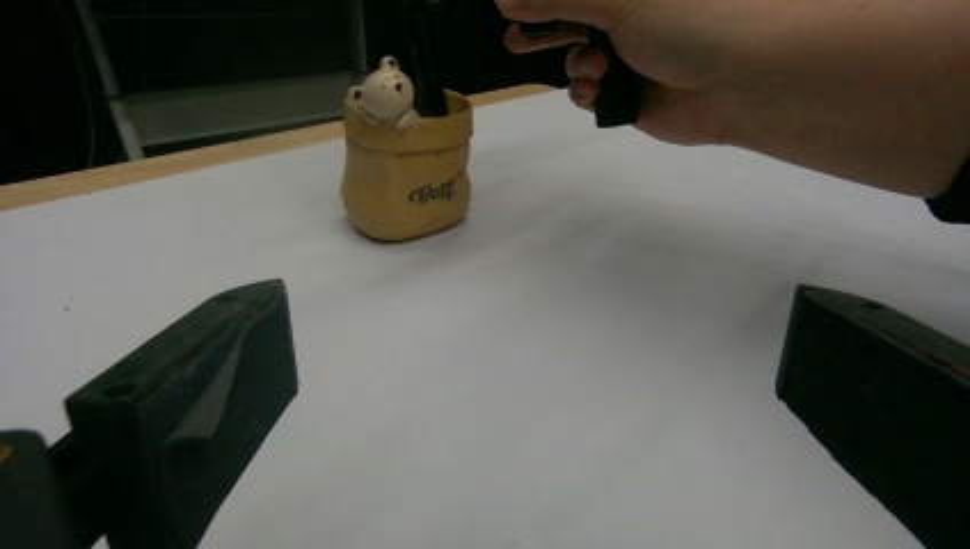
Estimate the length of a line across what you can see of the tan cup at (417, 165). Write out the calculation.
Physical size: about 7.2 cm
Edge pixels: (346, 165), (465, 165)
Apparent size = 465 - 346 = 119 px
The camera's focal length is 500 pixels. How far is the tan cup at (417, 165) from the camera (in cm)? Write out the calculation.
Depth = focal length * physical size / apparent size = 500 * 7.2 / 119 = 30.3 cm
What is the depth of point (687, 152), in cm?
49.3
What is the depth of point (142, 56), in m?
1.368
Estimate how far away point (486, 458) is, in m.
0.191
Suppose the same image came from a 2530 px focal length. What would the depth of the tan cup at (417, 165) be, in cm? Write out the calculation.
Depth = focal length * physical size / apparent size = 2530 * 7.2 / 119 = 153.1 cm
